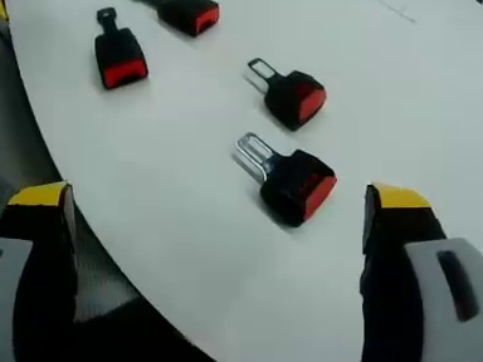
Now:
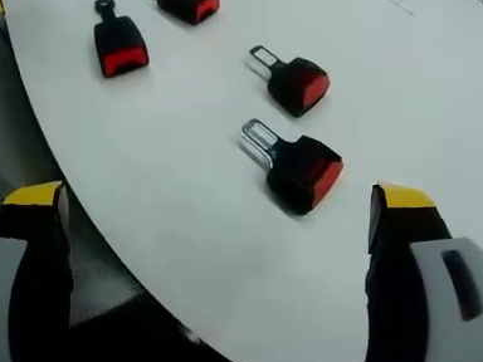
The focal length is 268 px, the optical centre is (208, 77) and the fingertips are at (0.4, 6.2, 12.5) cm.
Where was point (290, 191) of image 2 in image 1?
[283, 204]
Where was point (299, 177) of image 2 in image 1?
[292, 191]
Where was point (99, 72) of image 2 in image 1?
[100, 83]
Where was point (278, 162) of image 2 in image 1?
[272, 176]
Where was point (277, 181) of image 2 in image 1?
[270, 194]
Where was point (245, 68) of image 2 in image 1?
[244, 81]
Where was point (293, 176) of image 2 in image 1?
[286, 190]
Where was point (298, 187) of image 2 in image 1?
[291, 201]
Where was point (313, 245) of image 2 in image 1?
[305, 256]
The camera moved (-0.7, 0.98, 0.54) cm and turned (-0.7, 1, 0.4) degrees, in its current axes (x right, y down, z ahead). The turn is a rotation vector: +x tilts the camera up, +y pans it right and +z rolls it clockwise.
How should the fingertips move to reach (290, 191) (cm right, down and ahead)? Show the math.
Match in image 1: (283, 204)
Lens distortion: too large to triangulate
Estimated depth ≈ 19.0 cm
Right of the camera ≈ 6.4 cm
Down from the camera ≈ 8.9 cm
Offset = (right, down, depth) - fingertips = (6.4, 8.9, 19.0) - (0.4, 6.2, 12.5) = (6.0, 2.7, 6.5) cm
Between the fingers? no
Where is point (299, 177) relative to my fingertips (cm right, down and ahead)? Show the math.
Match in image 1: (292, 191)
Lens distortion: significant, but it mostly cancels in the depth
With the camera's turn undone = (292, 191) rotated by (0.7, -1, -0.4) degrees = (287, 186)
Disparity in x = 287 - 299 = -12 px
Pixels from centre = 287 - 208 = 79 px
Depth = (focal length * move right - pixels from centre * move ahead) / disparity = (268 * (-0.7) - 79 * 0.54) / (-12) = (-187.6 - 42.66) / (-12) = -230.26 / (-12) = 19.2 cm
Right of the camera ≈ 7.2 cm
Down from the camera ≈ 7.9 cm
Offset = (right, down, depth) - fingertips = (7.2, 7.9, 19.2) - (0.4, 6.2, 12.5) = (6.8, 1.7, 6.7) cm
Between the fingers? no
